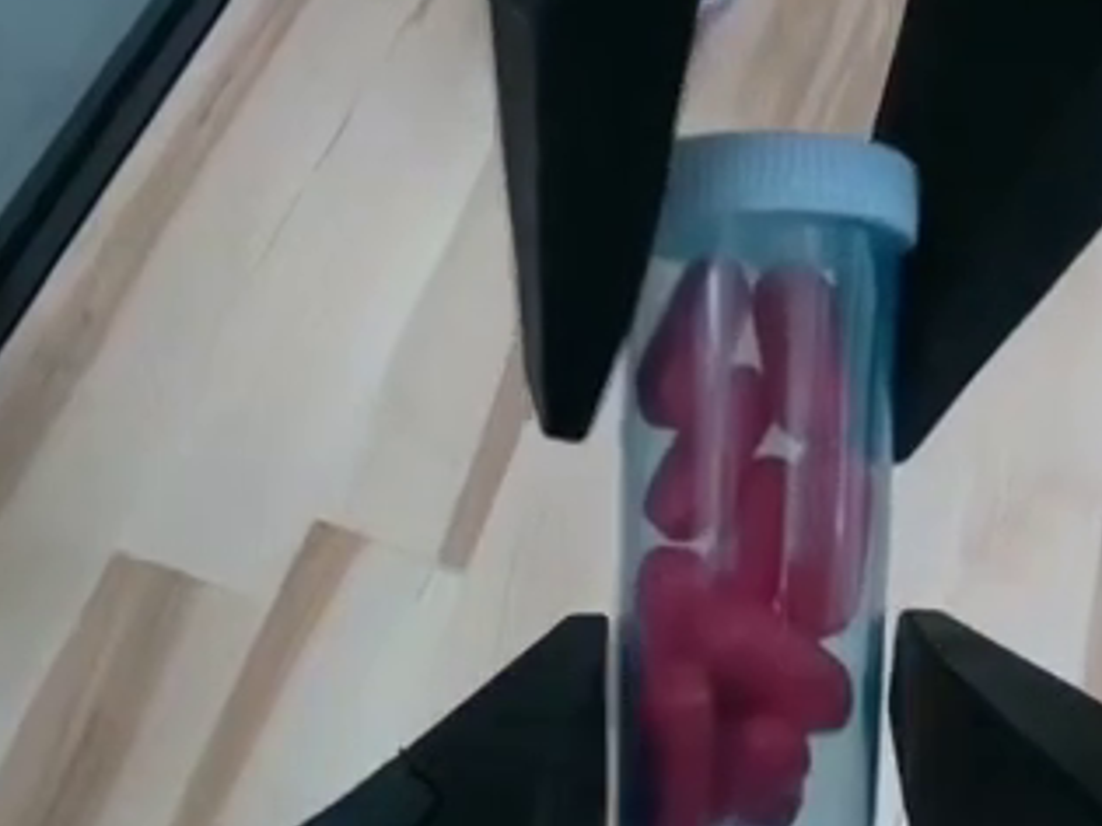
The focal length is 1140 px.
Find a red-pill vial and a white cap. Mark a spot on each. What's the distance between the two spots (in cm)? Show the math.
Red-pill vial: pixel (753, 439), depth ~ 9.4 cm
White cap: pixel (816, 176), depth ~ 9.3 cm
Offset across the image ~ 2.2 cm
Depth offset = 9.4 - 9.3 = 0.1 cm
Total distance = sqrt(offset across the image**2 + depth offset**2) = sqrt(2.2**2 + 0.1**2) = 2.2 cm
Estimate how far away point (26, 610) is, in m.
0.29
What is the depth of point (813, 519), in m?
0.09
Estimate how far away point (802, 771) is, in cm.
9.5
